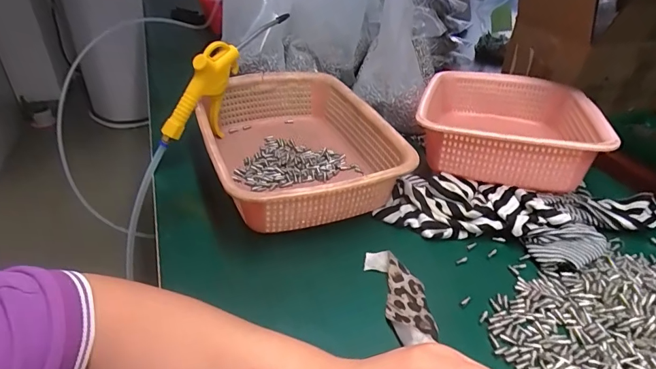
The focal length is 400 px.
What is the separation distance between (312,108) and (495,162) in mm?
306

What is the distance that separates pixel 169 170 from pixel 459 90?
1.569 ft

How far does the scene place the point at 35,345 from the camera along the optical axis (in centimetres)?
23.9

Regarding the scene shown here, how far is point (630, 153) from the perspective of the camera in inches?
23.63

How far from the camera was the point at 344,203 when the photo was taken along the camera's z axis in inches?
16.77

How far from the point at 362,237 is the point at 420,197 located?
0.089 metres

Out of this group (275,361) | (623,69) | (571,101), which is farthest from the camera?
(623,69)

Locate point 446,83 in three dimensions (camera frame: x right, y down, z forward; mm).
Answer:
(199, -169, 677)

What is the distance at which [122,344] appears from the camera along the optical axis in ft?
0.888

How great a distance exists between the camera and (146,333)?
273 millimetres

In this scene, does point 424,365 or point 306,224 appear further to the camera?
point 306,224

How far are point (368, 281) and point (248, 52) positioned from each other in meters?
0.501

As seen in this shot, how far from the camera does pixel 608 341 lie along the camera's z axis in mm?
342

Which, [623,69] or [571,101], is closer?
[571,101]

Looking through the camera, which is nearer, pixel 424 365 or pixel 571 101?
pixel 424 365

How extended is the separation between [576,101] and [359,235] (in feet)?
1.277

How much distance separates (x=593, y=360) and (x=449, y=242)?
162mm

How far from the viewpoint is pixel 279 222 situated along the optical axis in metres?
0.420

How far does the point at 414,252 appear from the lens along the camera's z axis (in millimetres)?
424

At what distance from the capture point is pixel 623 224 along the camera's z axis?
1.526 ft

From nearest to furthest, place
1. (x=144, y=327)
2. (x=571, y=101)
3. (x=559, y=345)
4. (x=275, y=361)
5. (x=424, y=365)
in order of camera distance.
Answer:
(x=424, y=365), (x=275, y=361), (x=144, y=327), (x=559, y=345), (x=571, y=101)

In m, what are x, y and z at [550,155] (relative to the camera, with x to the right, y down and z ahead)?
(0.241, -0.031, 0.437)

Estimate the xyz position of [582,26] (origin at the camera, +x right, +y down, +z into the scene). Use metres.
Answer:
(0.383, -0.239, 0.609)
